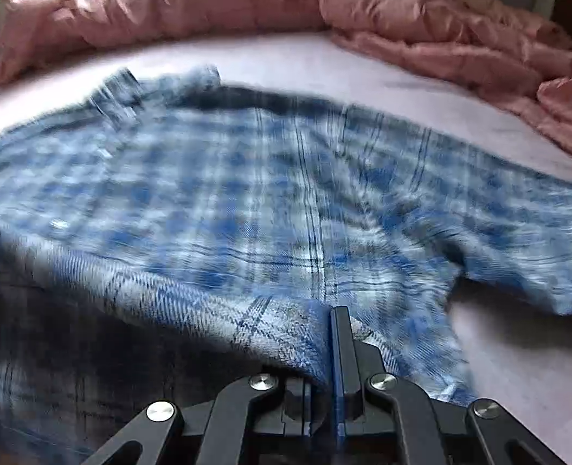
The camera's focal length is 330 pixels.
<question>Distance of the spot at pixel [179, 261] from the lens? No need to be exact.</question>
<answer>about 21 cm</answer>
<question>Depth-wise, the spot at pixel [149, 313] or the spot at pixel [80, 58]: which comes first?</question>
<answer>the spot at pixel [149, 313]</answer>
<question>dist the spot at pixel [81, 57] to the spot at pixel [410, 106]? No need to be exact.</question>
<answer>about 77 cm</answer>
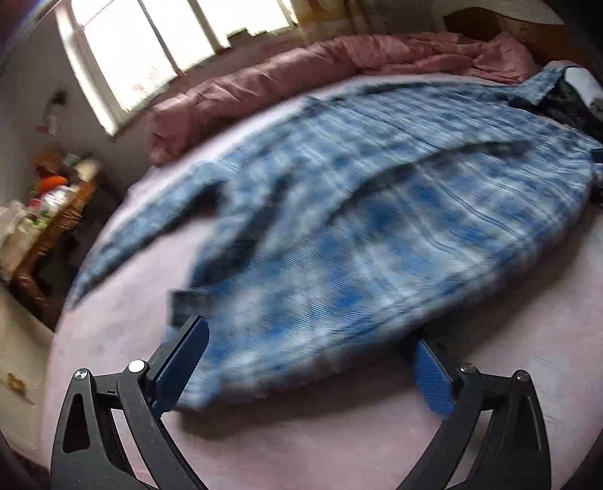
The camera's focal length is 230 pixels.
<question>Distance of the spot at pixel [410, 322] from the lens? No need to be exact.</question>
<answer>about 9 cm</answer>
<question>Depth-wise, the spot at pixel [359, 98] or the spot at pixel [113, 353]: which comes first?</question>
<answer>the spot at pixel [113, 353]</answer>
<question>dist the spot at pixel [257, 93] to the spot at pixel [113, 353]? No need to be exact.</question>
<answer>about 91 cm</answer>
